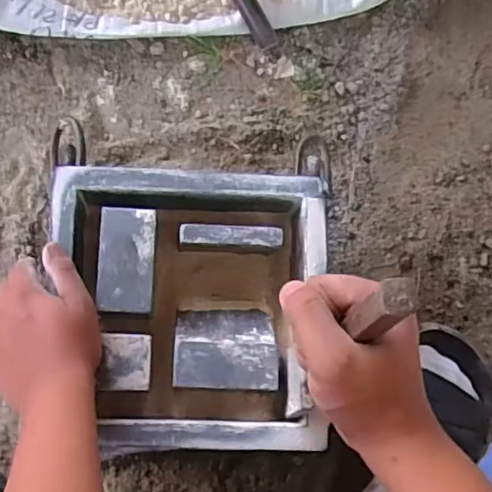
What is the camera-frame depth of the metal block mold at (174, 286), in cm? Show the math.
Opposite edges: (302, 140), (300, 452)
True size parallel to the image plane ≈ 28.8 cm
Apparent size = √((302 - 300)² + (452 - 140)²) = 312 px
Focal length ≈ 600 px
Distance from the camera = focal length · true size / apparent size = 600 · 28.8 / 312 = 55.4 cm
